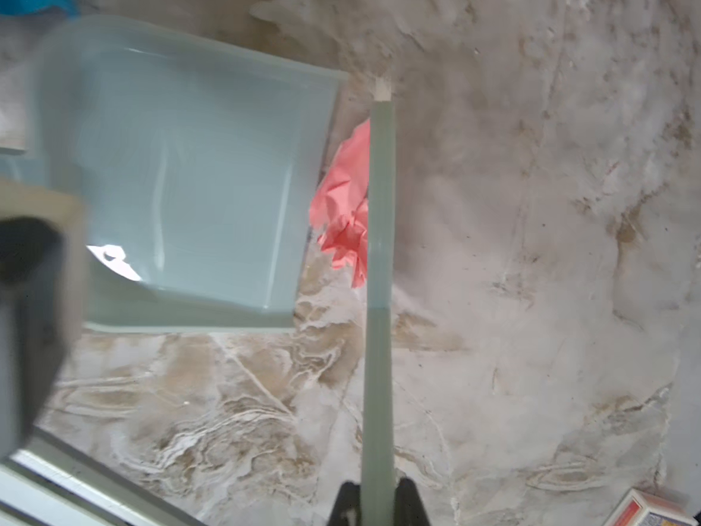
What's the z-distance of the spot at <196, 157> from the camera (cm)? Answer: 20.4
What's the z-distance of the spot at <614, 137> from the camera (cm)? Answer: 22.0
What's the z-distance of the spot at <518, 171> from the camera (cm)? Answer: 22.2
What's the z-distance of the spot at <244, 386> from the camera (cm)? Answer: 24.8
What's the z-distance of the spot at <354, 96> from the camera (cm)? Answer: 20.3
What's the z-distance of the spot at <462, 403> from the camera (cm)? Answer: 26.7
